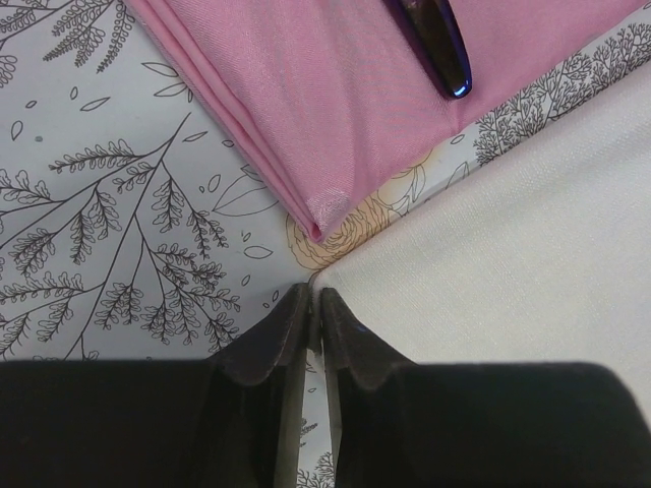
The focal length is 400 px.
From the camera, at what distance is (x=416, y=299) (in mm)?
163

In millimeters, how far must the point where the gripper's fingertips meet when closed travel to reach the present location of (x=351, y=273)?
17

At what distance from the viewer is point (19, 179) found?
122 millimetres

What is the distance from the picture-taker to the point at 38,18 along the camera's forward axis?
4.43 inches

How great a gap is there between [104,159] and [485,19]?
0.441 feet

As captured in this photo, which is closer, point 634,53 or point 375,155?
point 375,155

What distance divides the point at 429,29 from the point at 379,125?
3.5 cm

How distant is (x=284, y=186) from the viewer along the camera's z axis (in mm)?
126

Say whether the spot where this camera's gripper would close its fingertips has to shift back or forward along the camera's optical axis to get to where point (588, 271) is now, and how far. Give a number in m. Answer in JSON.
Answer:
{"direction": "forward", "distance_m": 0.029}

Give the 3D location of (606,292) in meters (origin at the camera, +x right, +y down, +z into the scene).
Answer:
(0.135, 0.021, 0.184)

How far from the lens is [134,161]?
0.419 feet

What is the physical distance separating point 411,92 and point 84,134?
0.351ft

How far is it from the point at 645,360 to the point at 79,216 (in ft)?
0.87

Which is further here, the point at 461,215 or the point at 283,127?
the point at 461,215

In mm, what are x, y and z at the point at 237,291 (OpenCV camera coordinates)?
(-29, 16, 147)

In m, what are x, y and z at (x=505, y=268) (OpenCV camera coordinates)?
(0.080, 0.009, 0.169)

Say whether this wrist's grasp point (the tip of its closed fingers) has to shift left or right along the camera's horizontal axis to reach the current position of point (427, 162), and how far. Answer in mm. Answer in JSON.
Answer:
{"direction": "right", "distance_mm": 43}

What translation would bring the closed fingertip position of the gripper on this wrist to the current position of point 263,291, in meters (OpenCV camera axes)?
(-0.019, -0.002, -0.001)

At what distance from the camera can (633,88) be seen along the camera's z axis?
157mm

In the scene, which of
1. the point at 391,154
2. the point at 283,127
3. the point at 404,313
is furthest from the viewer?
the point at 404,313

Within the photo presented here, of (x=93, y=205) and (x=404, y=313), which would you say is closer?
(x=93, y=205)

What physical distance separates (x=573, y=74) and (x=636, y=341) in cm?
13.6

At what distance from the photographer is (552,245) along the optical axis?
0.17 metres

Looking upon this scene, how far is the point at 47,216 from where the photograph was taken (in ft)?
0.41

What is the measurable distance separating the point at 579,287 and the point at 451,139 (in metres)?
0.10

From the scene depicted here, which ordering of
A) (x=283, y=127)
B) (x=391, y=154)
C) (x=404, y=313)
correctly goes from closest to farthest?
(x=283, y=127), (x=391, y=154), (x=404, y=313)

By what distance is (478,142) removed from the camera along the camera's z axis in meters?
0.15
